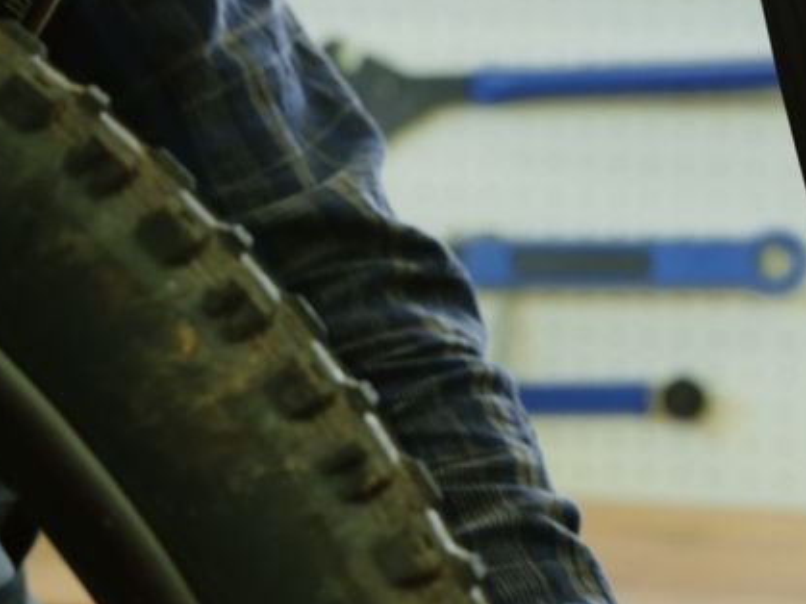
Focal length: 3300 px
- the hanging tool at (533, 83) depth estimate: 2.0 m.
